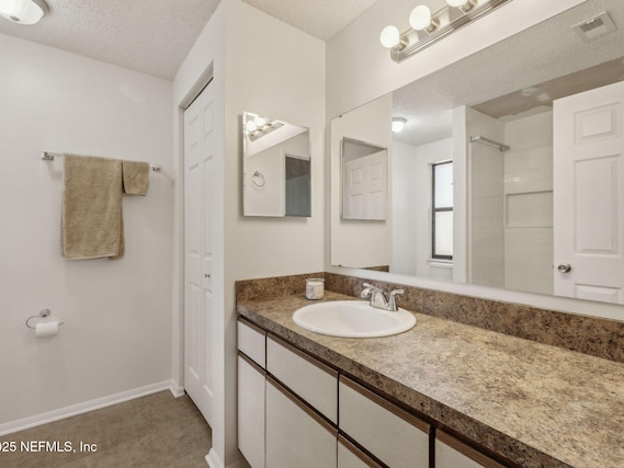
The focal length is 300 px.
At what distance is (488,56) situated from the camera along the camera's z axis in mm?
1096

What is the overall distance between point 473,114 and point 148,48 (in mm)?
2049

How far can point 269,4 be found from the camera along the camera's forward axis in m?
1.58

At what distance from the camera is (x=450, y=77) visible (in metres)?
1.22

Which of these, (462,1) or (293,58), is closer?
(462,1)

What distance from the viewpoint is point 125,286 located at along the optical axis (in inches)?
91.1

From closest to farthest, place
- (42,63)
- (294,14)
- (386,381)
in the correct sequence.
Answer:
(386,381), (294,14), (42,63)

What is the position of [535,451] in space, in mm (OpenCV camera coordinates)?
(368, 356, 477)

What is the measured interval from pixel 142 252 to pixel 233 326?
1.26 m

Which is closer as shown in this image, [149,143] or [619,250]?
[619,250]

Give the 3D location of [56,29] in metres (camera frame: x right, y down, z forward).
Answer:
(-1.51, -1.21, 1.87)

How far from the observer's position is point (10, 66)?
6.46 ft

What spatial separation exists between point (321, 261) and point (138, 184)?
1475 millimetres

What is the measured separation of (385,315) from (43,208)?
7.41 ft

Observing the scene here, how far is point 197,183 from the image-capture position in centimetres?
208

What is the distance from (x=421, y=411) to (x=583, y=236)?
73 centimetres

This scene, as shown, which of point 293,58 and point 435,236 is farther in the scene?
point 293,58

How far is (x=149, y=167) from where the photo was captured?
2.37 m

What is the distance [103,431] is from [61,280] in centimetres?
101

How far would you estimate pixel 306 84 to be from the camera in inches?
71.0

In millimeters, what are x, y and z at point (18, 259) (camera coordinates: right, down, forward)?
(-1834, 159, 1992)

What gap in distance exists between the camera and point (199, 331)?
2.08 metres

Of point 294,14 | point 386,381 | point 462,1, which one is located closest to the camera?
point 386,381
